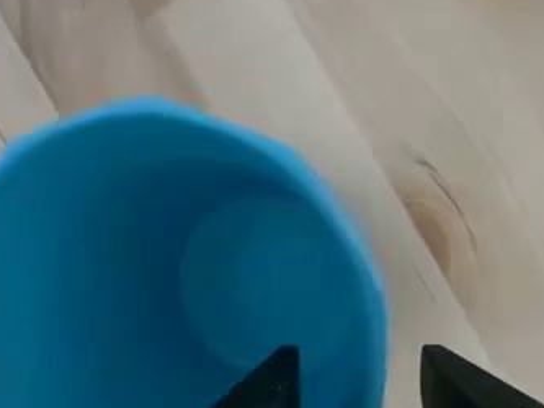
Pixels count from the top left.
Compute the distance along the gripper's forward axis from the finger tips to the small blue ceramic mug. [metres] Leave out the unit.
0.064

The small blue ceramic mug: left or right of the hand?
left

